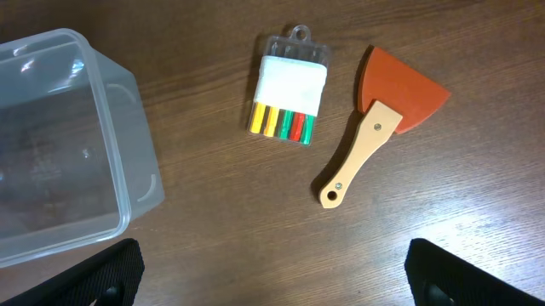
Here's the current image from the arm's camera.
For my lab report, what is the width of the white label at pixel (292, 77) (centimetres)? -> 6.8 cm
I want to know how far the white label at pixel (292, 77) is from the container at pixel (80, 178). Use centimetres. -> 29.0 cm
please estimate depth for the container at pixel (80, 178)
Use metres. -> 0.345 m
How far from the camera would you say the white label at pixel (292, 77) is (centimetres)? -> 29.6 cm
